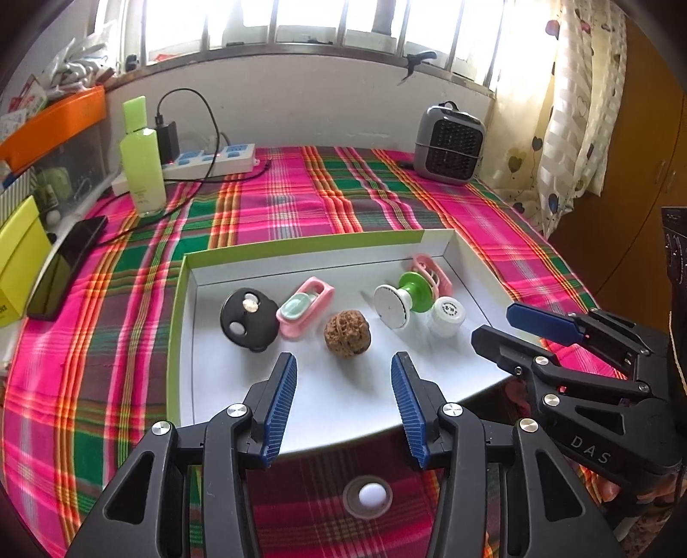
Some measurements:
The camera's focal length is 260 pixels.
[INFO] greater camera distance (the spot at pixel (x=246, y=305), the spot at pixel (x=464, y=339)): spot at pixel (x=464, y=339)
[INFO] the spot at pixel (x=302, y=330) depth (from camera) (centimeters): 17.9
[INFO] the spot at pixel (x=247, y=364) depth estimate (centimeters): 15.9
[INFO] the spot at pixel (x=157, y=274) distance from lens (centimeters): 19.8
[INFO] depth at the spot at pixel (x=549, y=233) (centimeters): 48.5
[INFO] 3D dist the spot at pixel (x=302, y=330) to the spot at pixel (x=549, y=233) (centimeters): 62.9
[INFO] depth to the spot at pixel (x=331, y=87) (centimeters): 43.2
[INFO] the spot at pixel (x=246, y=305) to the spot at pixel (x=464, y=339) straight line (centimeters): 16.4
